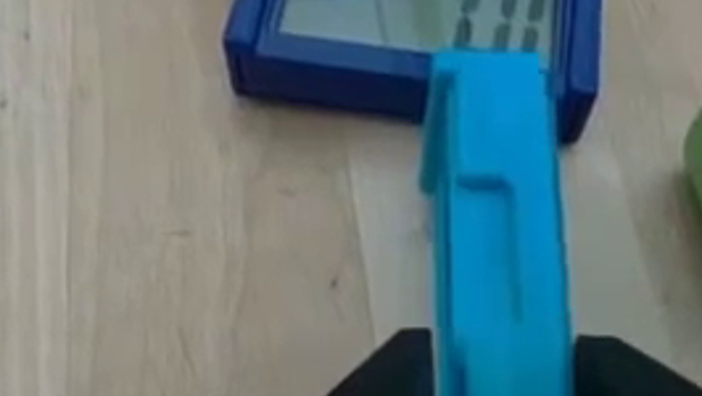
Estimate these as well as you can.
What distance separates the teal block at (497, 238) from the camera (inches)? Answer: 4.2
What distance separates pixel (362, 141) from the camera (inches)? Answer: 6.0
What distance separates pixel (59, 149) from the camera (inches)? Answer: 6.0
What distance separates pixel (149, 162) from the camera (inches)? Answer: 5.9
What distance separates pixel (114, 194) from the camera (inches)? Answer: 5.8
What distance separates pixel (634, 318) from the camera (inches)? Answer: 5.3
